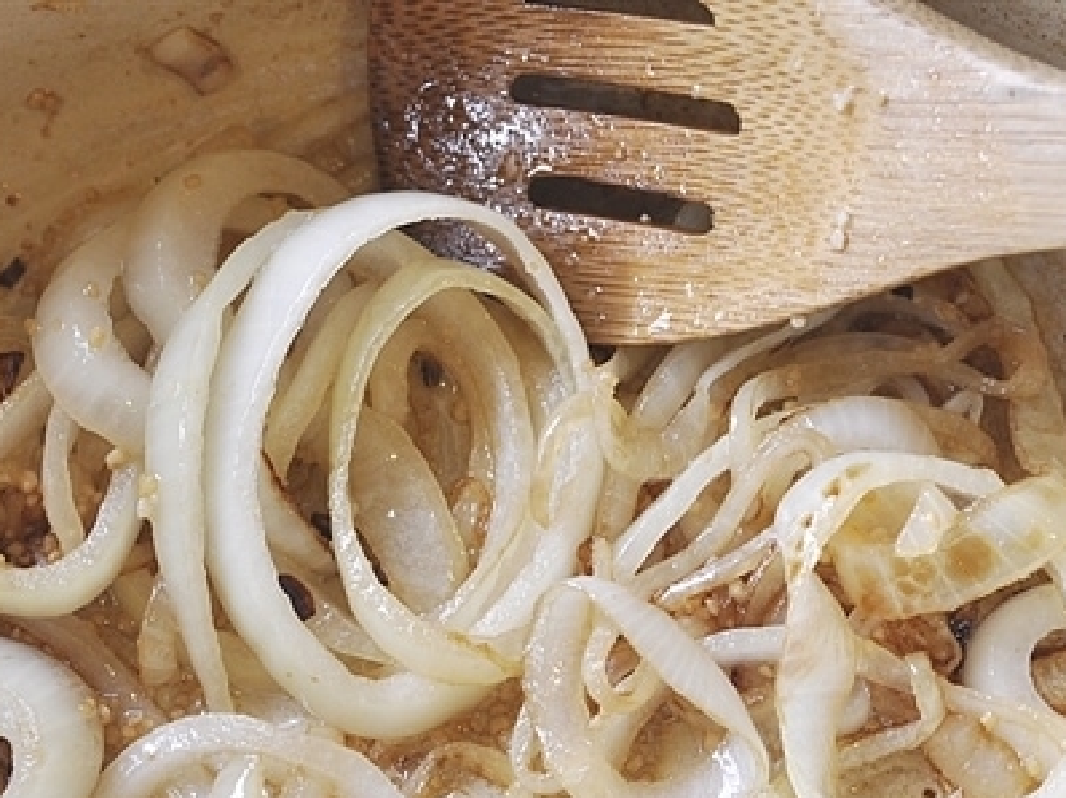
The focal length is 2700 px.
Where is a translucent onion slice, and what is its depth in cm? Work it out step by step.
Location: (247, 429)
Edge pixels: (322, 719), (376, 194)
Apparent size = √((376 − 322)² + (719 − 194)²) = 528 px
Actual size ≈ 7.1 cm
Distance = focal length × actual size / apparent size = 2700 × 7.1 / 528 = 36.3 cm
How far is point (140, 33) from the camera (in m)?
0.385
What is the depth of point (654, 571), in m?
0.372
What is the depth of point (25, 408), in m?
0.373
